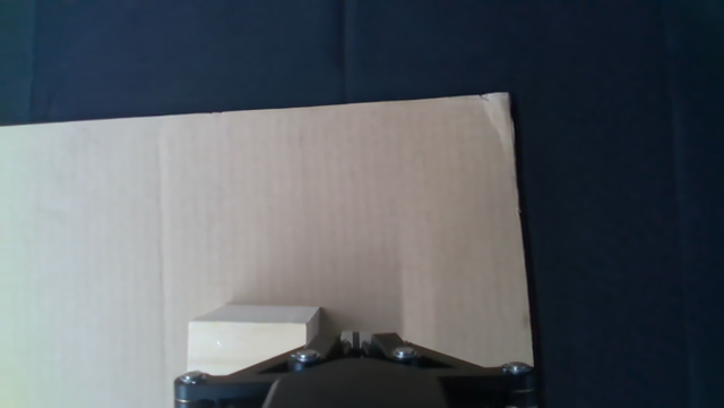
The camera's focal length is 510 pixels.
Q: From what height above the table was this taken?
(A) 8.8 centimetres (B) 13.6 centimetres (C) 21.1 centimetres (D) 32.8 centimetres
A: D
